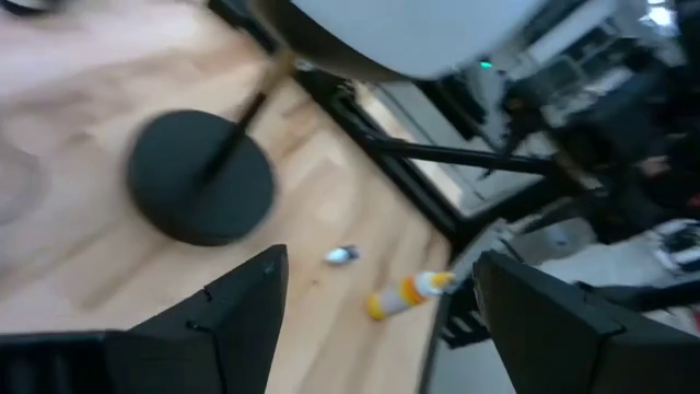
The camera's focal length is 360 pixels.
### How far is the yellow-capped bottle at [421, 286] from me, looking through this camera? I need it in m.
0.391 meters.

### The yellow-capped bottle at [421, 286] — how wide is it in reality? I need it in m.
0.032 meters.

